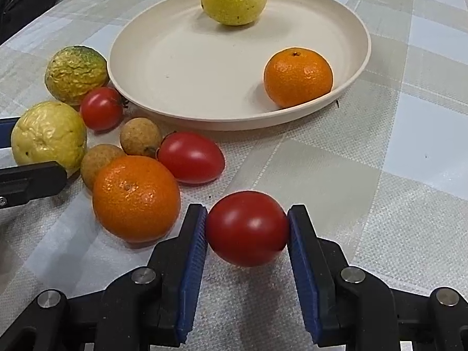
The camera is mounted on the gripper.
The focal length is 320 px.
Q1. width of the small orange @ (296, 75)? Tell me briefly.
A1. The small orange @ (296, 75) is roughly 1.7 in across.

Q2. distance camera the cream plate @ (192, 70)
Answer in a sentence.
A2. In camera coordinates, the cream plate @ (192, 70) has a depth of 10.0 in.

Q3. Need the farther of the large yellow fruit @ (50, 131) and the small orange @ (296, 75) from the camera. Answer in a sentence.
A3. Looking at the large yellow fruit @ (50, 131) and the small orange @ (296, 75), the one further back is the small orange.

